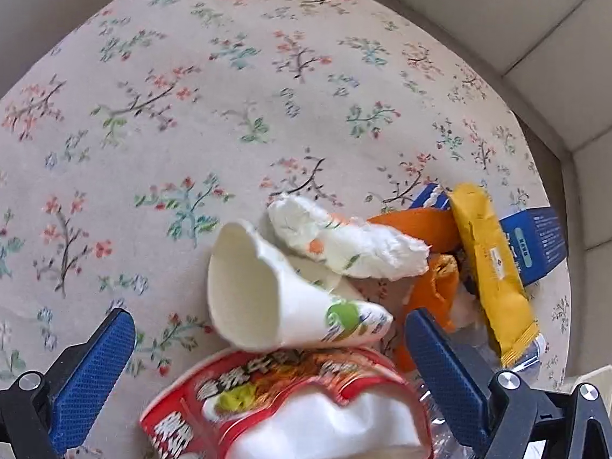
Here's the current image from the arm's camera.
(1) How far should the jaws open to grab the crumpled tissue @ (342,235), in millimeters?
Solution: 28
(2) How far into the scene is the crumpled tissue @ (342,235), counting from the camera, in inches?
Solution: 6.4
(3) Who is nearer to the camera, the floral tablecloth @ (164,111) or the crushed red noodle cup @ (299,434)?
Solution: crushed red noodle cup
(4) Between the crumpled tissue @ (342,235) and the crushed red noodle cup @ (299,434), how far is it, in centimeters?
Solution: 9.9
